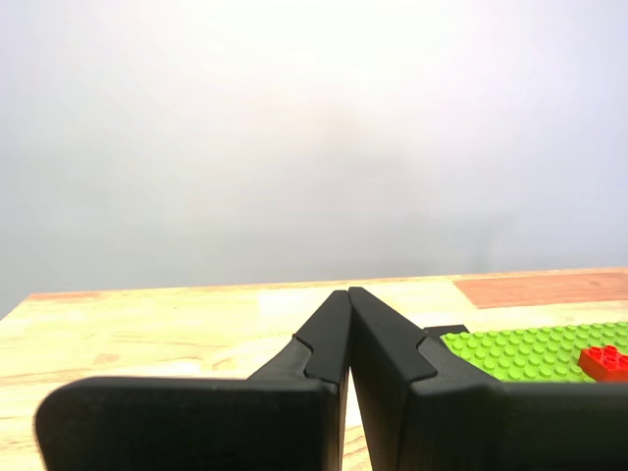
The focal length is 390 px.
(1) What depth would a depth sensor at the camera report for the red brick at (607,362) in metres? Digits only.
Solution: 0.343
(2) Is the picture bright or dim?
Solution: It is bright, with parts of the tabletop and wall looking washed out.
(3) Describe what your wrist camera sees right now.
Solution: A light wooden table stands in front of a plain pale wall, with dark gripper fingers in the foreground. On the right side of the table is a green studded baseplate with a red brick on it. A small dark object is partly hidden behind the gripper.
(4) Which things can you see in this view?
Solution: I can see a wooden table, a green studded baseplate, a red brick, a partly hidden dark object, a pale wall and my dark gripper fingers.
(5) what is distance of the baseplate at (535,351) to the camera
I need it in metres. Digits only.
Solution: 0.389
